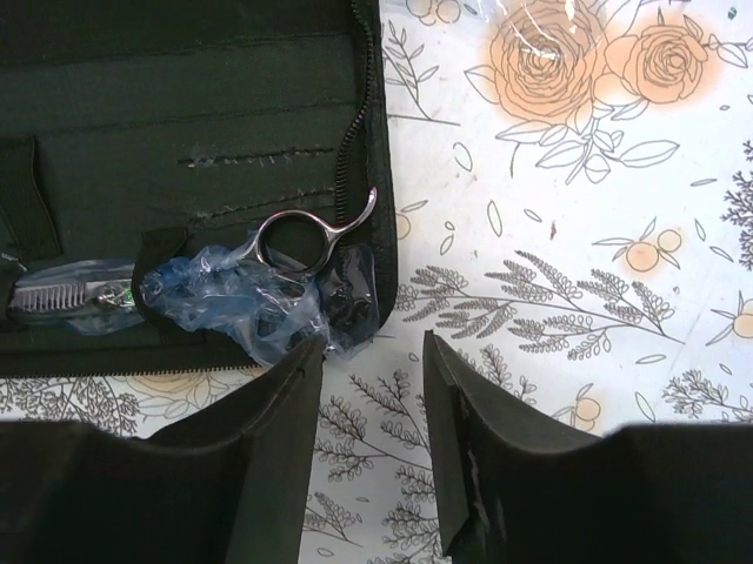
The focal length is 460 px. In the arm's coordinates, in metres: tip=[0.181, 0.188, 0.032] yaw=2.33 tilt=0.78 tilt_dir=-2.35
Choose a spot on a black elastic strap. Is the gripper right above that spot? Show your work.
Black elastic strap: pixel (25, 212)
Where the gripper would land: (375, 335)
Offset right in the picture ≈ -0.124 m
Offset up in the picture ≈ 0.043 m
Picture right, in the arm's axes = (cos(yaw), sin(yaw)) = (cos(2.33), sin(2.33)) = (-0.688, 0.725)
Picture up, in the arm's axes = (-sin(yaw), cos(yaw)) = (-0.725, -0.688)
Move = offset right × picture right + offset up × picture up = -0.124 × (-0.688, 0.725) + 0.043 × (-0.725, -0.688) = (0.054, -0.119) m
New position = tip + move = (0.181, 0.188) + (0.054, -0.119) = (0.235, 0.069) m
Length of the move = √(0.054² + (-0.119)²) = 0.131 m
Lined up (within 0.02 m)? 0.131 ≥ 0.02, so no
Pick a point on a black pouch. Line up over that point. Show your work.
Black pouch: pixel (166, 123)
Where the gripper would land: (375, 335)
Offset right in the picture ≈ -0.072 m
Offset up in the picture ≈ 0.074 m
Picture right, in the arm's axes = (cos(yaw), sin(yaw)) = (cos(2.33), sin(2.33)) = (-0.688, 0.725)
Picture up, in the arm's axes = (-sin(yaw), cos(yaw)) = (-0.725, -0.688)
Move = offset right × picture right + offset up × picture up = -0.072 × (-0.688, 0.725) + 0.074 × (-0.725, -0.688) = (-0.004, -0.103) m
New position = tip + move = (0.181, 0.188) + (-0.004, -0.103) = (0.177, 0.085) m
Length of the move = √((-0.004)² + (-0.103)²) = 0.103 m
Lined up already (within 0.02 m)? 0.103 ≥ 0.02, so no
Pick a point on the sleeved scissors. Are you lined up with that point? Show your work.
Sleeved scissors: pixel (254, 249)
Where the gripper would land: (375, 335)
Offset right in the picture ≈ -0.040 m
Offset up in the picture ≈ 0.030 m
Picture right, in the arm's axes = (cos(yaw), sin(yaw)) = (cos(2.33), sin(2.33)) = (-0.688, 0.725)
Picture up, in the arm's axes = (-sin(yaw), cos(yaw)) = (-0.725, -0.688)
Move = offset right × picture right + offset up × picture up = -0.040 × (-0.688, 0.725) + 0.030 × (-0.725, -0.688) = (0.006, -0.050) m
New position = tip + move = (0.181, 0.188) + (0.006, -0.050) = (0.187, 0.138) m
Length of the move = √(0.006² + (-0.050)²) = 0.050 m
Lined up (within 0.02 m)? 0.050 ≥ 0.02, so no
